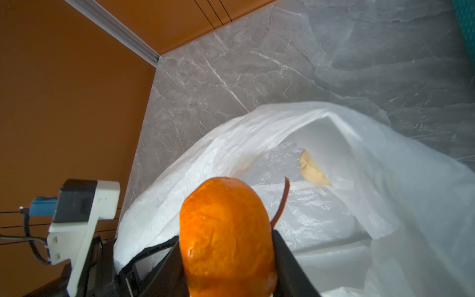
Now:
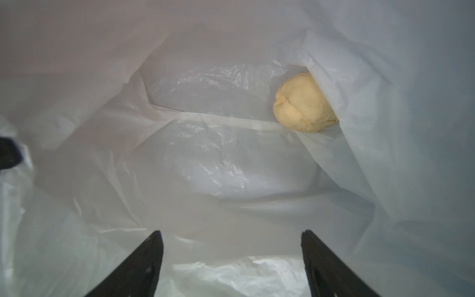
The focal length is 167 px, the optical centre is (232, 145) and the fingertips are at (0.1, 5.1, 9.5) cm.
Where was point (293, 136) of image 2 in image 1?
[325, 190]
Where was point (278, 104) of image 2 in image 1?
[302, 167]
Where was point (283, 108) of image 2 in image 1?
[307, 170]
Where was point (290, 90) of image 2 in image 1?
[307, 157]
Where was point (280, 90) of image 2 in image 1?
[302, 156]
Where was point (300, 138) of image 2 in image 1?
[332, 191]
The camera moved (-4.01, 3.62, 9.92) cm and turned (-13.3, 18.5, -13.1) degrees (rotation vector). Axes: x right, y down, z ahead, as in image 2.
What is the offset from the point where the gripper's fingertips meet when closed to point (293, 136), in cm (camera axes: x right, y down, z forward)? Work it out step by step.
In image 1: (325, 190)
Lens distortion: small
Corrected for the turn = (325, 190) rotated by (13.3, -18.5, 13.1) degrees = (255, 159)
Disparity in x = 255 - 293 = -38 px
Pixels from centre = 255 - 232 = 23 px
Depth = (focal length · move right - pixels from centre · move ahead) / disparity = (167 · (-4.01) - 23 · 9.92) / (-38) = (-669.67 - 228.16) / (-38) = -897.83 / (-38) = 23.6 cm
Right of the camera = (x - centre x) · depth / focal length = (293 - 232) · 23.6 / 167 = 8.6 cm
Down from the camera = (y - centre y) · depth / focal length = (136 - 145) · 23.6 / 167 = -1.3 cm
From the fingertips = (right, down, depth) - fingertips = (8.6, -1.3, 23.6) - (0.1, 5.1, 9.5) = (8.5, -6.4, 14.1) cm
Between the fingers? no
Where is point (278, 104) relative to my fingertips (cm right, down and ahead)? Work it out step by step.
In image 1: (302, 167)
Lens distortion: small
Corrected for the turn = (302, 167) rotated by (13.3, -18.5, 13.1) degrees = (242, 136)
Disparity in x = 242 - 278 = -36 px
Pixels from centre = 242 - 232 = 10 px
Depth = (focal length · move right - pixels from centre · move ahead) / disparity = (167 · (-4.01) - 10 · 9.92) / (-36) = (-669.67 - 99.2) / (-36) = -768.87 / (-36) = 21.4 cm
Right of the camera ≈ 5.8 cm
Down from the camera ≈ -4.9 cm
From the fingertips = (right, down, depth) - fingertips = (5.8, -4.9, 21.4) - (0.1, 5.1, 9.5) = (5.7, -10.0, 11.9) cm
Between the fingers? no
